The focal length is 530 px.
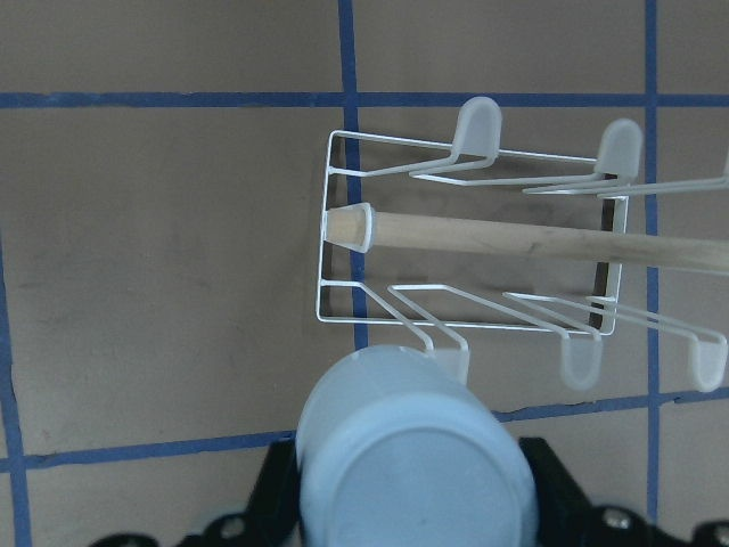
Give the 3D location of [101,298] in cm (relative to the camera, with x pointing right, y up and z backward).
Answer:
(-17.8, -1.6, -35.6)

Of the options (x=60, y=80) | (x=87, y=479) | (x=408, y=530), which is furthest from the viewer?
(x=87, y=479)

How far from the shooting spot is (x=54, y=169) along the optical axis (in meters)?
0.345

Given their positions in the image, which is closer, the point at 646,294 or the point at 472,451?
the point at 472,451

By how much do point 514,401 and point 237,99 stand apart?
0.301 metres

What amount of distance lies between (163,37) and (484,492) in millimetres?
345

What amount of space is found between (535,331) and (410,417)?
304 millimetres

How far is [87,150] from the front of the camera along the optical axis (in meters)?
0.347

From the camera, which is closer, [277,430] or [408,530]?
[408,530]

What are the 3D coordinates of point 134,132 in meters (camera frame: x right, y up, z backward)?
(-0.154, 0.093, -0.351)

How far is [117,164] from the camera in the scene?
351 mm

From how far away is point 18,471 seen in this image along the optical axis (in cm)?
35.6

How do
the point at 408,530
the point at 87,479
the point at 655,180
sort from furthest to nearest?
the point at 655,180
the point at 87,479
the point at 408,530

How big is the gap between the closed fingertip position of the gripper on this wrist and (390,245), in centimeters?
8.5

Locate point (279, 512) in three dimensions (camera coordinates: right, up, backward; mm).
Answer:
(-20, -54, -119)

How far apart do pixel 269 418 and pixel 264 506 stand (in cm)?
27.2

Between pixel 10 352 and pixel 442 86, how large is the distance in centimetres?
34.7

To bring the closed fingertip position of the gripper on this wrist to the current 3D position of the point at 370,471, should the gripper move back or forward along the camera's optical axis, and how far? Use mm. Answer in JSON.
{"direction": "back", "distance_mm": 35}

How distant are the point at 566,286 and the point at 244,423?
261 millimetres

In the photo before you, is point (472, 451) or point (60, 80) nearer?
point (472, 451)

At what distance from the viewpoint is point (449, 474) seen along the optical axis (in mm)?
126

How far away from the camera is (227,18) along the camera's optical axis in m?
0.354

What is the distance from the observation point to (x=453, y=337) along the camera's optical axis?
387 millimetres

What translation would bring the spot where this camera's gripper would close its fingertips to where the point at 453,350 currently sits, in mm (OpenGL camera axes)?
(27, 24, -75)

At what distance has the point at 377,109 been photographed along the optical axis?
0.375 m

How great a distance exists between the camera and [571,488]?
0.402ft

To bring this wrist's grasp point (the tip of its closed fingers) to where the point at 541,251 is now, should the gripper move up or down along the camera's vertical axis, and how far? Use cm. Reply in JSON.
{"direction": "up", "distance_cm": 6.7}
